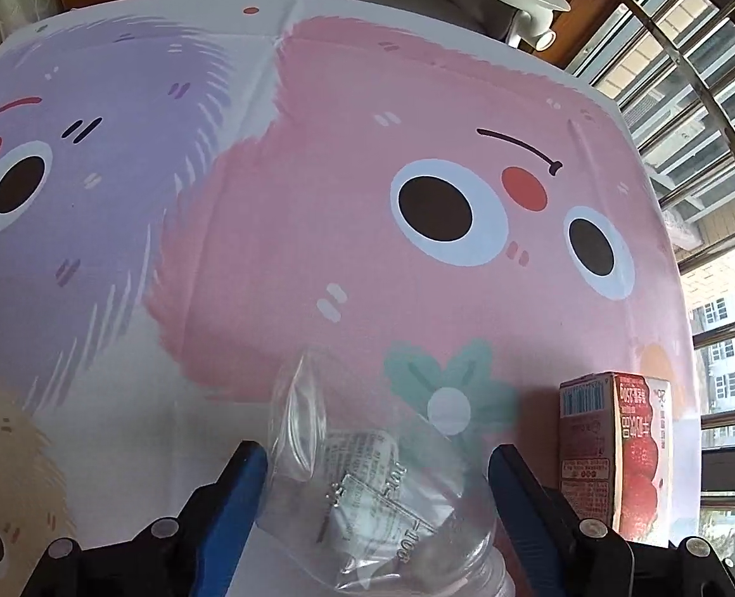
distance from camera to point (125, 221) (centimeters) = 16
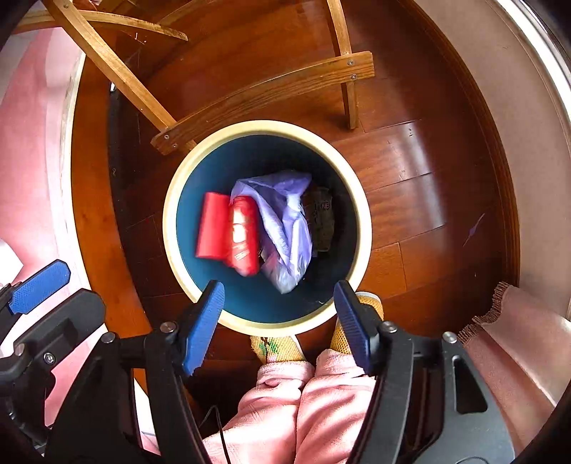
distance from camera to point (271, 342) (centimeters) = 48
